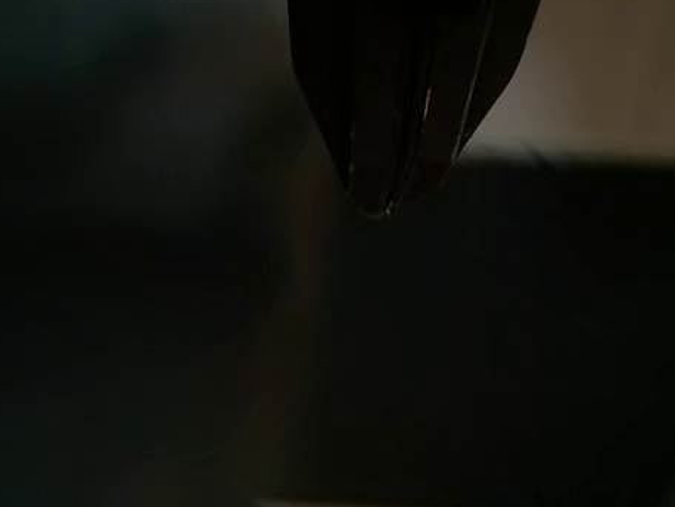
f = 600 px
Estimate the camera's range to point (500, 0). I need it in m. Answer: 0.068 meters.
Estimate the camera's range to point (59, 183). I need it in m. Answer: 0.831 meters.
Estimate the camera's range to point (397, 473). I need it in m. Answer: 0.883 meters.
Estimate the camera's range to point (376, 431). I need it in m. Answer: 0.866 meters.
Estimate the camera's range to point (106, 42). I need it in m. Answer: 0.808 meters.
